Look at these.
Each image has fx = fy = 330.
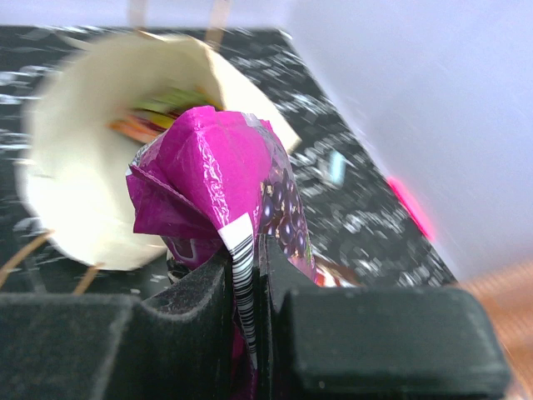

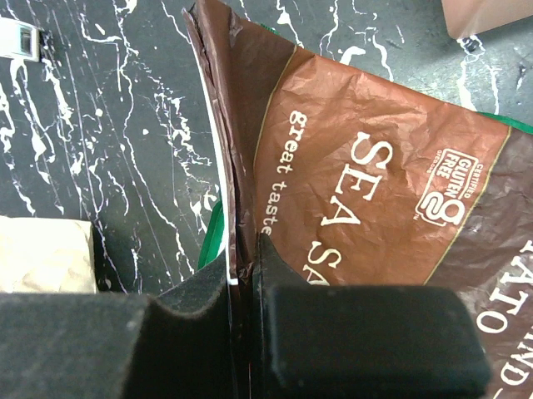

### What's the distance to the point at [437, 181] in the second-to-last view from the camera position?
27.9 inches or so.

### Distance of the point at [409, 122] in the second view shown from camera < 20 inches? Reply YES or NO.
YES

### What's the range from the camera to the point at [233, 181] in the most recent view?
Its depth is about 4.3 inches.

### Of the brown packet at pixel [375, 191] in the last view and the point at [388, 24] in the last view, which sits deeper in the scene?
The farther one is the point at [388, 24] in the last view.

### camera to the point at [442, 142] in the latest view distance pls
Somewhere near 6.1 inches.

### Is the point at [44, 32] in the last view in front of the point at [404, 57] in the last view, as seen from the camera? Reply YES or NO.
NO

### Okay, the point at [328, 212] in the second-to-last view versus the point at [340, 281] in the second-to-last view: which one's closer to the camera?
It's the point at [340, 281] in the second-to-last view.

